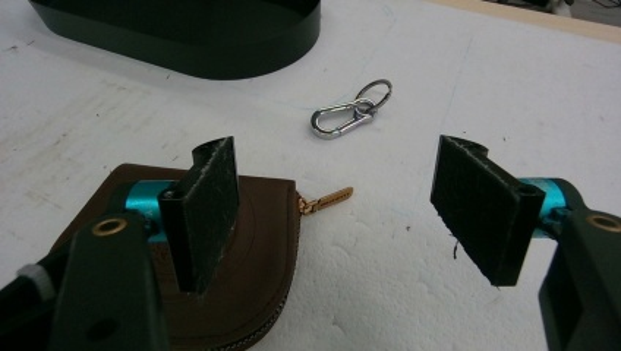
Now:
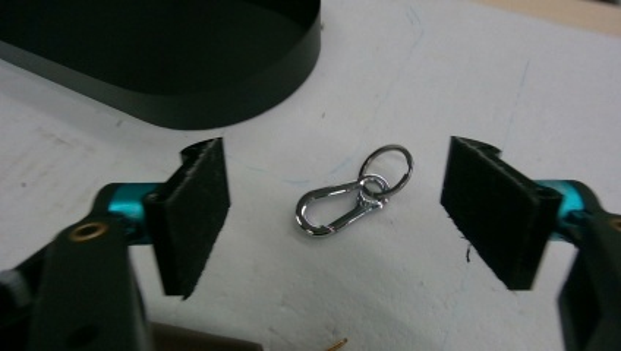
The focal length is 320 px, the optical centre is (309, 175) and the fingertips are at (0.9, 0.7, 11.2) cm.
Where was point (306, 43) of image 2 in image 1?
[310, 21]
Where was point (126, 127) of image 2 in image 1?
[174, 79]
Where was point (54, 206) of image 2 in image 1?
[124, 127]
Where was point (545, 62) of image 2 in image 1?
[483, 38]
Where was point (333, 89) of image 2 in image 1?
[331, 55]
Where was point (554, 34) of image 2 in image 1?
[489, 22]
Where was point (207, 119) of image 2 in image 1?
[237, 71]
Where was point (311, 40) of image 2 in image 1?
[313, 19]
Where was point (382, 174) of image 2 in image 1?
[371, 98]
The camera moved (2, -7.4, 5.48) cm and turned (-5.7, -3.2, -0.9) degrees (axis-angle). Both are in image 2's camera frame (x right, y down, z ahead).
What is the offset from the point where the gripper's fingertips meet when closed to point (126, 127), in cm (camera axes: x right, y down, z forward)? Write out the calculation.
Match in image 1: (174, 79)
Lens distortion: small
Without the rotation = (174, 79) rotated by (5.7, 3.2, 0.9) degrees = (192, 44)
Disparity in y = 44 − 127 = -83 px
Pixels from centre = 44 − 175 = -131 px
Depth = (focal length × move down − pixels from centre × move ahead) ÷ disparity = (320 × (-7.4) − (-131) × 5.48) ÷ (-83) = (-2368 − (-717.88)) ÷ (-83) = -1650.12 ÷ (-83) = 19.9 cm
Right of the camera = (x − centre x) × depth ÷ focal length = (126 − 309) × 19.9 ÷ 320 = -11.4 cm
Down from the camera = (y − centre y) × depth ÷ focal length = (127 − 175) × 19.9 ÷ 320 = -3.0 cm
Offset = (right, down, depth) − fingertips = (-11.4, -3.0, 19.9) − (0.9, 0.7, 11.2) = (-12.3, -3.7, 8.7) cm
If I closed now, would that point be between the fingertips? no
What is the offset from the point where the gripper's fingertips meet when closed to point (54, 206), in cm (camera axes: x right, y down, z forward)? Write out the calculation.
Match in image 1: (124, 127)
Lens distortion: small
Without the rotation = (124, 127) rotated by (5.7, 3.2, 0.9) degrees = (145, 93)
Disparity in y = 93 − 206 = -113 px
Pixels from centre = 93 − 175 = -82 px
Depth = (focal length × move down − pixels from centre × move ahead) ÷ disparity = (320 × (-7.4) − (-82) × 5.48) ÷ (-113) = (-2368 − (-449.36)) ÷ (-113) = -1918.64 ÷ (-113) = 17.0 cm
Right of the camera ≈ -13.7 cm
Down from the camera ≈ 1.7 cm
Offset = (right, down, depth) − fingertips = (-13.7, 1.7, 17.0) − (0.9, 0.7, 11.2) = (-14.6, 1.0, 5.8) cm
If I closed now, would that point be between the fingertips? no
